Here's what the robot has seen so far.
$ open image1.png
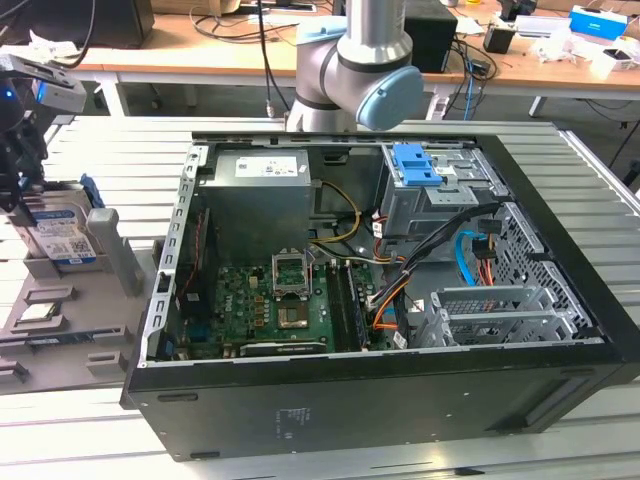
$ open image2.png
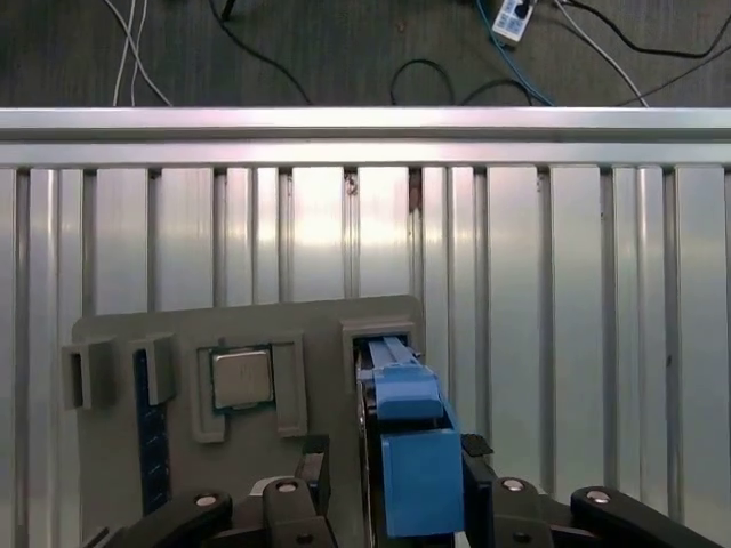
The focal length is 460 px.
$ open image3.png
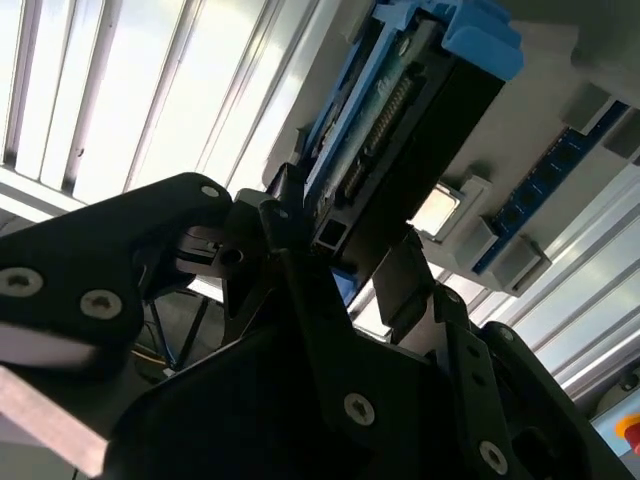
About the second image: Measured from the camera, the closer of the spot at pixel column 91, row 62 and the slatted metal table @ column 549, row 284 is the slatted metal table @ column 549, row 284.
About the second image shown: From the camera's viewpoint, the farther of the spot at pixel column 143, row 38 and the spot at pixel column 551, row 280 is the spot at pixel column 143, row 38.
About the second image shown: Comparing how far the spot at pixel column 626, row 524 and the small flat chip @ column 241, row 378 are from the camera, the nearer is the spot at pixel column 626, row 524.
